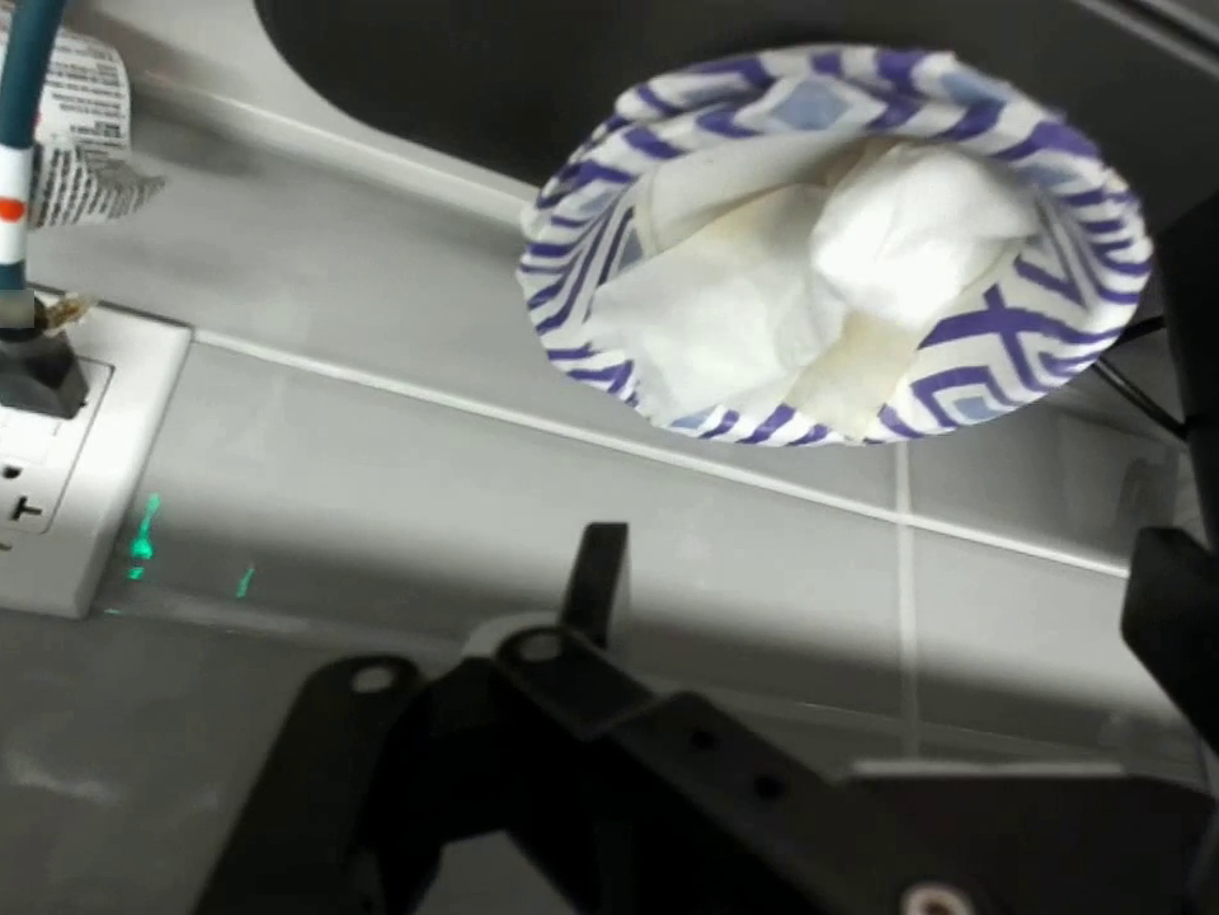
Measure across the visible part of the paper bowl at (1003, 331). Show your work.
Physical span ≈ 13.9 cm
Opposite edges: (523, 254), (1150, 235)
Span in pixels = √((1150 − 523)² + (254 − 235)²) = 627 px
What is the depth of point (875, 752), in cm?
42.4
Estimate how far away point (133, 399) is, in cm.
33.6
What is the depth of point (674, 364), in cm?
25.2
